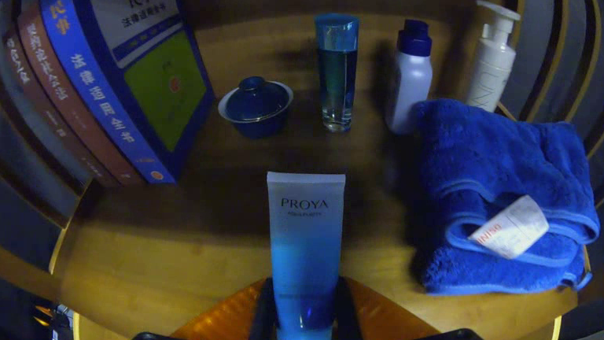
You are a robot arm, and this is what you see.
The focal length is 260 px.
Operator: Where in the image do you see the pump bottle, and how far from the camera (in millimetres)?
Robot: 492,58, 177 mm
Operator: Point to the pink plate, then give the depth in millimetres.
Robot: I can't tell, because I don't see any pink plate.
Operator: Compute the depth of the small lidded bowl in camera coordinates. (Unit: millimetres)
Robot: Roughly 233 mm from the viewpoint.
